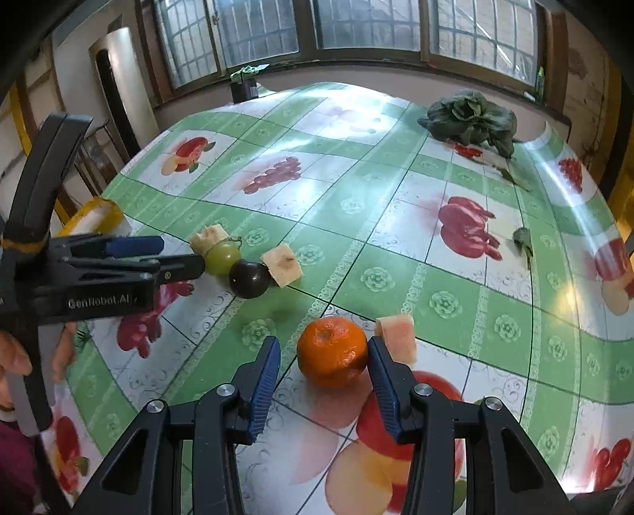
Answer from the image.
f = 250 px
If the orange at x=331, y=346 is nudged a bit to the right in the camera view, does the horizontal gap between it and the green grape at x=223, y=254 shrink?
No
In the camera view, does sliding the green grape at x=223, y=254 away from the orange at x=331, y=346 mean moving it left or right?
Left
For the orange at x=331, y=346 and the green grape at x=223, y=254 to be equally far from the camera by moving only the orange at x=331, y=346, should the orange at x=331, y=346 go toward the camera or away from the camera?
Away from the camera
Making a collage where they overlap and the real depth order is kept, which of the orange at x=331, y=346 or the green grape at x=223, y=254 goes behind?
The green grape
